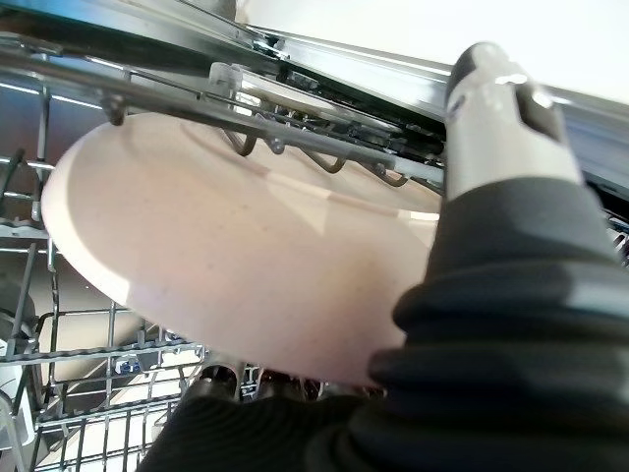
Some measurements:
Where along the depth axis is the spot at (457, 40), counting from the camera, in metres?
0.17
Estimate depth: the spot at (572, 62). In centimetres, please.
13
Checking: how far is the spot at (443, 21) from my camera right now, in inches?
7
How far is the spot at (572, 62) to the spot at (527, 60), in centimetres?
2
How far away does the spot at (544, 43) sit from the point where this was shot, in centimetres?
13
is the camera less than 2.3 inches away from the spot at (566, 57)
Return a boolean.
false
